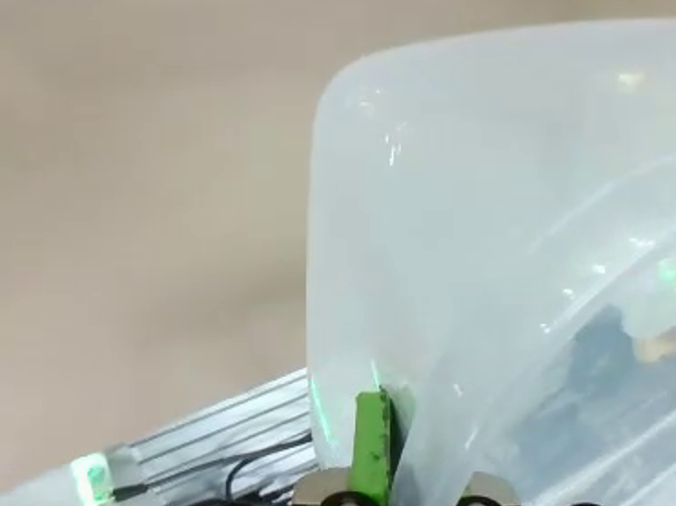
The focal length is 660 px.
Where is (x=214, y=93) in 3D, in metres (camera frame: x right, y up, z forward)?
(-0.063, 0.081, 0.324)

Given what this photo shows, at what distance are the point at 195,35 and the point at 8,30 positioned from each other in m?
0.090

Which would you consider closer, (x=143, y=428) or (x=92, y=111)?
(x=92, y=111)

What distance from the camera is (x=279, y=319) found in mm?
426

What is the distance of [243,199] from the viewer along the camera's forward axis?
14.38 inches

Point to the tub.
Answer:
(565, 195)

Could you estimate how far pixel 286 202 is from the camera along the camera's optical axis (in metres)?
0.380

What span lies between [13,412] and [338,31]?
29.6 centimetres

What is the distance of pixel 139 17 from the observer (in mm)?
285

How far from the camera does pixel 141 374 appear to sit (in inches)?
15.70

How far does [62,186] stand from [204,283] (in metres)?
0.107

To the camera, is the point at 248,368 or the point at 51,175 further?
the point at 248,368

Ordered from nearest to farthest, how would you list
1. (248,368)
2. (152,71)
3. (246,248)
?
(152,71) → (246,248) → (248,368)

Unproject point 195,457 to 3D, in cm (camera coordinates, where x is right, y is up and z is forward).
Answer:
(-15.4, -21.8, 67.4)

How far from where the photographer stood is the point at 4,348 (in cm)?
34.4

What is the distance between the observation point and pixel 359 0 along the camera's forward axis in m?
0.330

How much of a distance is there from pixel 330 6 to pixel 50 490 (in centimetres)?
46.5

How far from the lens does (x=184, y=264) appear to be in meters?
0.371
